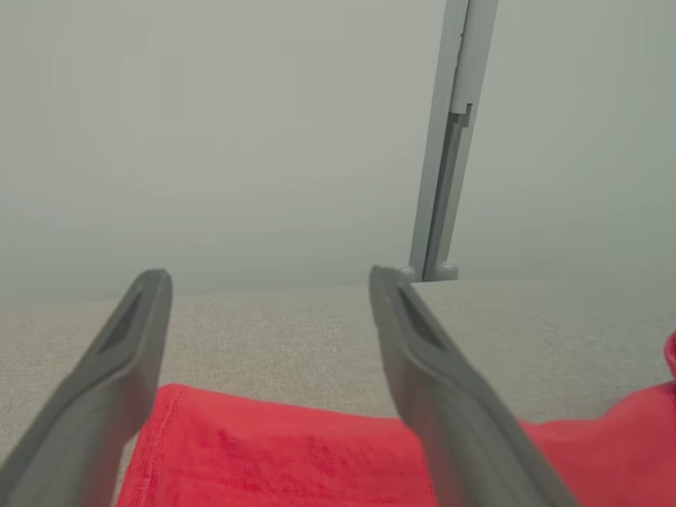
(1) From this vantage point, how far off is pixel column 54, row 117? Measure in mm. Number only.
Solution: 604
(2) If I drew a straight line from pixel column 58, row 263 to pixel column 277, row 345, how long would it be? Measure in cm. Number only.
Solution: 46.0
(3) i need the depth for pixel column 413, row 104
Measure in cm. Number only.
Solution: 72.8
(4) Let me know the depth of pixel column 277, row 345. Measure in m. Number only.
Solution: 0.403
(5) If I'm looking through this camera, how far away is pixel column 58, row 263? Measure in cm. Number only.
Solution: 68.6
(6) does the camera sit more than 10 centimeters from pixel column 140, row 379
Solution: No
